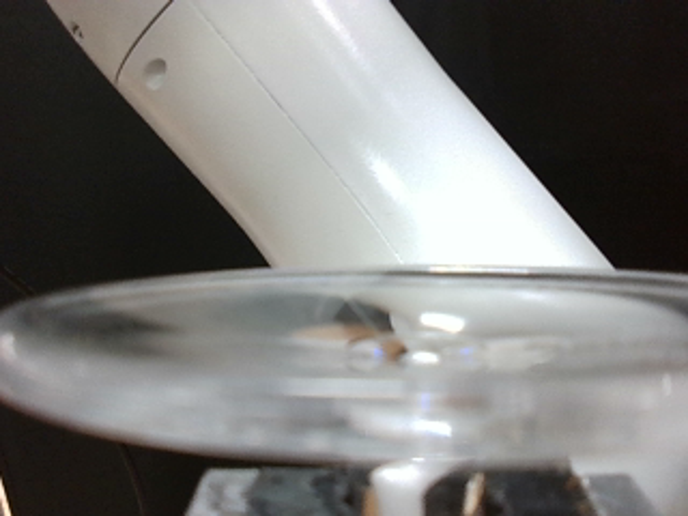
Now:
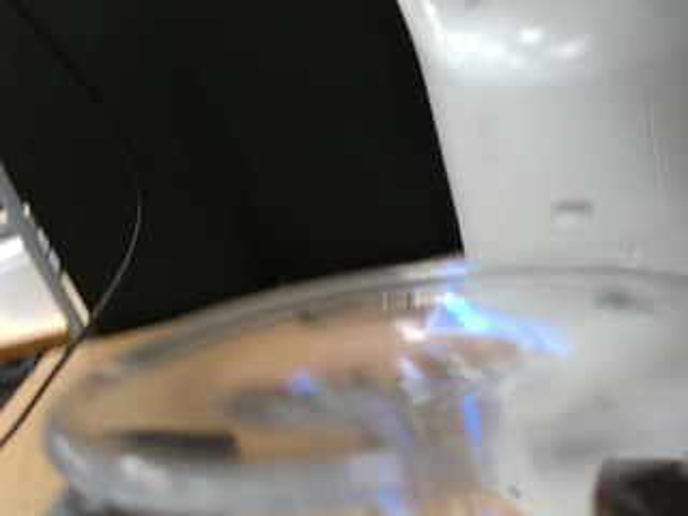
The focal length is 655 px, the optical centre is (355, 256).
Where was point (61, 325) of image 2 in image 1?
out of view
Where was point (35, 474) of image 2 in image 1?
out of view
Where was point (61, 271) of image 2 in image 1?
out of view
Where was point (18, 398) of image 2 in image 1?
out of view
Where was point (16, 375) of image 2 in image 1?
out of view
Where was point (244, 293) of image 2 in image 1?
out of view
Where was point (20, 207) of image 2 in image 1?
out of view
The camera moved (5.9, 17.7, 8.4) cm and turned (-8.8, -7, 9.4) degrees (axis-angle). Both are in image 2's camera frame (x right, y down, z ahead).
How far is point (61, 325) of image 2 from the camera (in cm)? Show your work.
Same point in image 1: out of view, so can't triangulate
Estimated depth ≈ 70.5 cm
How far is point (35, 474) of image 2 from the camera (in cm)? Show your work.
Same point in image 1: out of view, so can't triangulate
Estimated depth ≈ 45.7 cm
